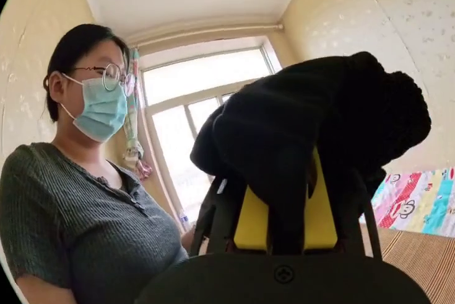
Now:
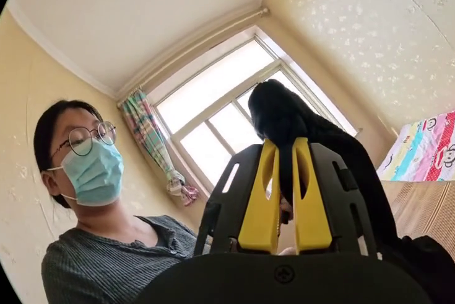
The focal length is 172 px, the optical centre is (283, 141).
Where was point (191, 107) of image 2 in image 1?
[176, 86]
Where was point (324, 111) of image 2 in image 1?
hidden
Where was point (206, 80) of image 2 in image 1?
[200, 67]
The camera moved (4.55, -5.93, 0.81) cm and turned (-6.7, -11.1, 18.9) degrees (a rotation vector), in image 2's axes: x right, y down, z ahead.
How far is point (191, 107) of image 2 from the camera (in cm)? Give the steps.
In image 1: (176, 86)
Lens distortion: too large to triangulate
Depth by eye ≈ 247.1 cm
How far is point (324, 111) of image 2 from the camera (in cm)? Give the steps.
In image 1: hidden, so can't triangulate
Depth by eye ≈ 257.1 cm
